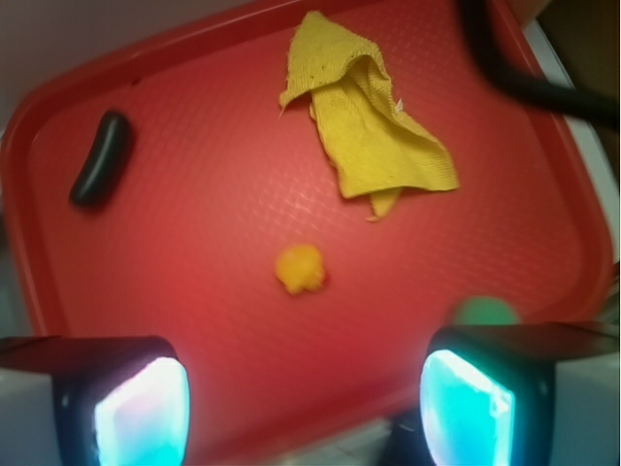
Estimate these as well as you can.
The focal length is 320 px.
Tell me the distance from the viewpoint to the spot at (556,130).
Its depth is about 8.7 in.

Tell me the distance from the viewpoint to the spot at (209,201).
Its depth is about 9.0 in.

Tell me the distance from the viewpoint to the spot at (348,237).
Its depth is about 8.9 in.

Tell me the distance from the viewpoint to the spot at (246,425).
Its depth is about 8.5 in.

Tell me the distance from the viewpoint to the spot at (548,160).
Its depth is about 9.0 in.

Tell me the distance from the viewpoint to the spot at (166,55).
Its depth is about 9.1 in.

